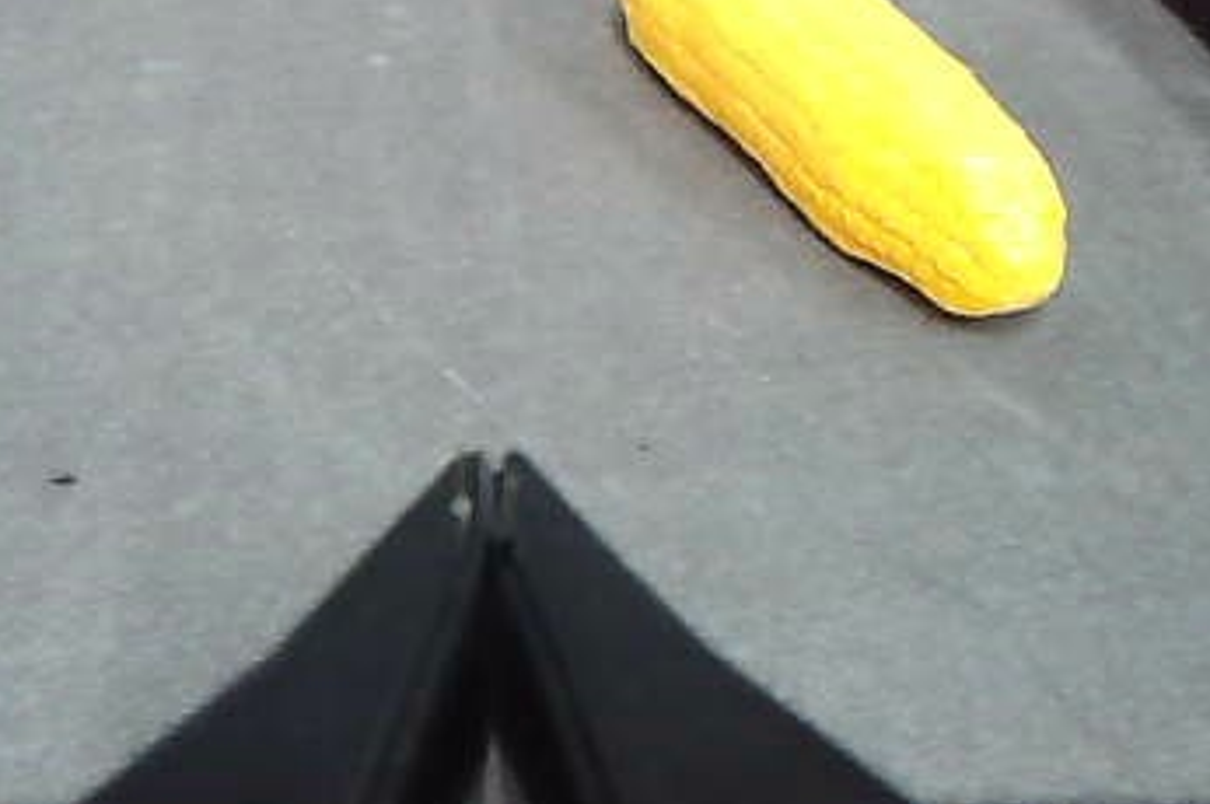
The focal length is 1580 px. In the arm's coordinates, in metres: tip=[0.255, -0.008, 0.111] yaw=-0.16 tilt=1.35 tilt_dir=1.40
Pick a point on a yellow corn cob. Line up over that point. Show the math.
Yellow corn cob: pixel (844, 99)
Spot straight below the gripper: below the image
Gap right in the image ≈ 0.073 m
Gap up in the image ≈ 0.177 m
Image right, in the arm's axes = (cos(yaw), sin(yaw)) = (cos(-0.16), sin(-0.16)) = (0.987, -0.159)
Image up, in the arm's axes = (-sin(yaw), cos(yaw)) = (0.159, 0.987)
Move = gap right × image right + gap up × image up = 0.073 × (0.987, -0.159) + 0.177 × (0.159, 0.987) = (0.100, 0.163) m
Goal = tip + move = (0.255, -0.008) + (0.100, 0.163) = (0.355, 0.155) m
Length of the move = √(0.100² + 0.163²) = 0.191 m
Lined up before moving (within 0.02 m)? 0.191 ≥ 0.02, so no
